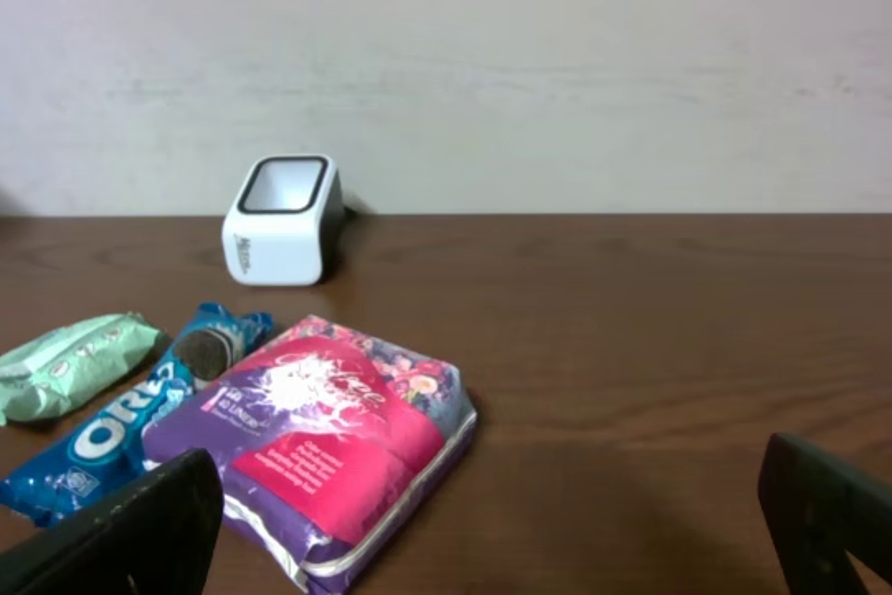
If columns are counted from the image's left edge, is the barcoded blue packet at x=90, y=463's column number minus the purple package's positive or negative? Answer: negative
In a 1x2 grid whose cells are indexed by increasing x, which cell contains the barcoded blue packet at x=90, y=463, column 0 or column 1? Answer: column 0
